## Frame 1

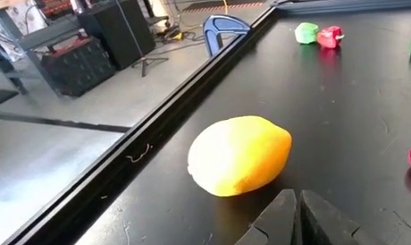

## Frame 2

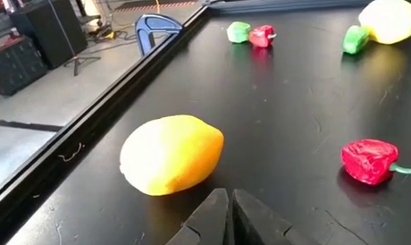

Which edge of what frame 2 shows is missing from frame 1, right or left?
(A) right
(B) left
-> A
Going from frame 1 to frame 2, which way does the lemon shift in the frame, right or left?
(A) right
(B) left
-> B
